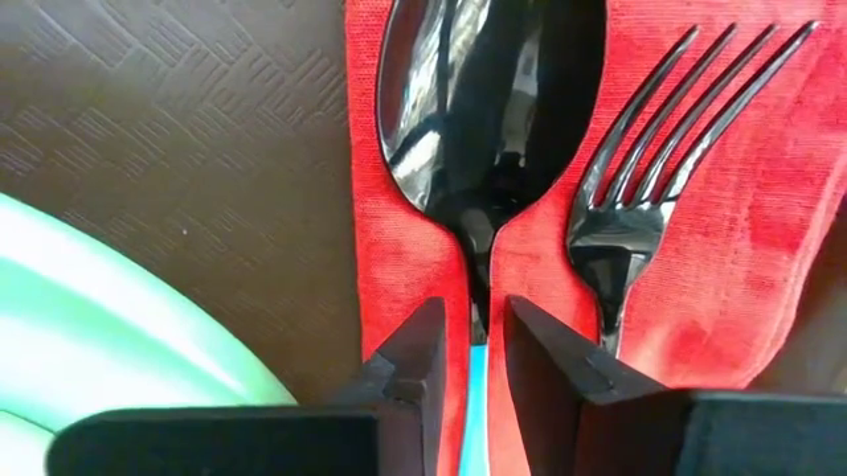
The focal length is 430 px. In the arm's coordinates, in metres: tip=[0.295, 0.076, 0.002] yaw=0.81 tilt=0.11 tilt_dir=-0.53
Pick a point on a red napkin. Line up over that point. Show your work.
Red napkin: at (716, 292)
Going straight down, the gripper lands at: (472, 312)
Error right in the image: about 0.062 m
Error up in the image: about 0.006 m
Image right, in the arm's axes = (cos(yaw), sin(yaw)) = (cos(0.81), sin(0.81)) = (0.689, 0.724)
Image up, in the arm's axes = (-sin(yaw), cos(yaw)) = (-0.724, 0.689)
Move = error right * image right + error up * image up = 0.062 * (0.689, 0.724) + 0.006 * (-0.724, 0.689) = (0.038, 0.049) m
Goal = tip + move = (0.295, 0.076) + (0.038, 0.049) = (0.333, 0.125) m
Distance to move = sqrt(0.038^2 + 0.049^2) = 0.062 m
Lined up to begin with (within 0.02 m)? 0.062 >= 0.02, so no
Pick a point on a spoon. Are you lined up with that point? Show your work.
Spoon: at (486, 86)
Going straight down, the gripper lands at: (472, 312)
Error right in the image: about 0.001 m
Error up in the image: about 0.054 m
Image right, in the arm's axes = (cos(yaw), sin(yaw)) = (cos(0.81), sin(0.81)) = (0.689, 0.724)
Image up, in the arm's axes = (-sin(yaw), cos(yaw)) = (-0.724, 0.689)
Move = error right * image right + error up * image up = 0.001 * (0.689, 0.724) + 0.054 * (-0.724, 0.689) = (-0.038, 0.038) m
Goal = tip + move = (0.295, 0.076) + (-0.038, 0.038) = (0.257, 0.114) m
Distance to move = sqrt((-0.038)^2 + 0.038^2) = 0.054 m
Lined up (within 0.02 m)? 0.054 >= 0.02, so no
